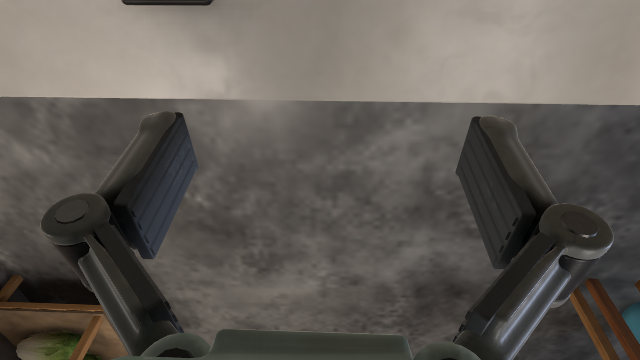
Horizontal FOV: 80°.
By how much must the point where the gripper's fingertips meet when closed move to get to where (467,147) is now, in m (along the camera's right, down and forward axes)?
(0.048, 0.003, -0.008)

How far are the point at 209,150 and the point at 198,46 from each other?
108.8 centimetres

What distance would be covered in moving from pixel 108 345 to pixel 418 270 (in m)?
1.527

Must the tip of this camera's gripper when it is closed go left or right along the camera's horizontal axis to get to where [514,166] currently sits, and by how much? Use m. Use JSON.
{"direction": "right", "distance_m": 0.052}

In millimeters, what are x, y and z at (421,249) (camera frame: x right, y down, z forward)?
(430, 295, 1607)

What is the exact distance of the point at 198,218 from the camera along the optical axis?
1.551 meters

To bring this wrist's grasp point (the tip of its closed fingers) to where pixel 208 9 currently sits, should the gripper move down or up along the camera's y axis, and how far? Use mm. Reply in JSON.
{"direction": "up", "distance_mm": 108}

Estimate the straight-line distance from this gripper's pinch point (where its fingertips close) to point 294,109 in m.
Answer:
1.108

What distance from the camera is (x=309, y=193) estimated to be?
144.0 centimetres

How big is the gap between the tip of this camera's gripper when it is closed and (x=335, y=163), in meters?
1.213

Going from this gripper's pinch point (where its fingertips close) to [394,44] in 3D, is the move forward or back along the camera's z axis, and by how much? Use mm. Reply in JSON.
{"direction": "forward", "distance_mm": 146}

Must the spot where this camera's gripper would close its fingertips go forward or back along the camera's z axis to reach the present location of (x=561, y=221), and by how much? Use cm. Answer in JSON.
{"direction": "back", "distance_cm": 4.6}

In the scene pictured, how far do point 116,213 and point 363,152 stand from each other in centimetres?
122.9

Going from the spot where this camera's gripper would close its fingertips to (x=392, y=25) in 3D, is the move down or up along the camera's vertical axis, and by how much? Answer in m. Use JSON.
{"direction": "up", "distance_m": 0.097}

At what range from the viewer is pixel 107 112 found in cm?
125.8

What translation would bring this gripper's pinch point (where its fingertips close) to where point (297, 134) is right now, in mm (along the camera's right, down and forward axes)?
(-78, -140, 1143)

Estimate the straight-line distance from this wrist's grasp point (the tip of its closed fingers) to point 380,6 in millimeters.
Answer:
173

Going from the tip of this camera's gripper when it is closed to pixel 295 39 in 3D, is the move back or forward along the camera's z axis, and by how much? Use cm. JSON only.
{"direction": "forward", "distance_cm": 14.7}

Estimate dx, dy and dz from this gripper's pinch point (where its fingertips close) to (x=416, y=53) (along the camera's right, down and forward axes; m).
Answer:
(0.070, -0.081, 0.149)

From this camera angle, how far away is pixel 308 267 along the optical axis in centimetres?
171.6
